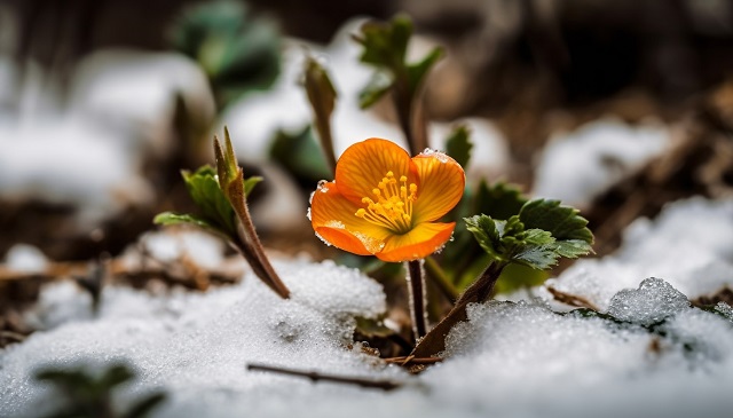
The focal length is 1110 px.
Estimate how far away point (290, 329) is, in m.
0.28
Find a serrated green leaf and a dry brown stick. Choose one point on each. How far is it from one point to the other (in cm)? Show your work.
Serrated green leaf: at (521, 242), depth ≈ 25.2 cm
Dry brown stick: at (328, 377), depth ≈ 23.3 cm
Offset across the image ≈ 5.1 cm
Depth offset = 25.2 - 23.3 = 1.9 cm
Distance = √(offset across the image² + depth offset²) = √(5.1² + 1.9²) = 5.4 cm
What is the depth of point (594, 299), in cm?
29.5
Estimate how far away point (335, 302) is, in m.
0.29
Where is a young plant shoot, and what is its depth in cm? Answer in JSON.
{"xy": [227, 211], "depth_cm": 28.4}
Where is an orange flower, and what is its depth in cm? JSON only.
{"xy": [387, 202], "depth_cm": 26.9}
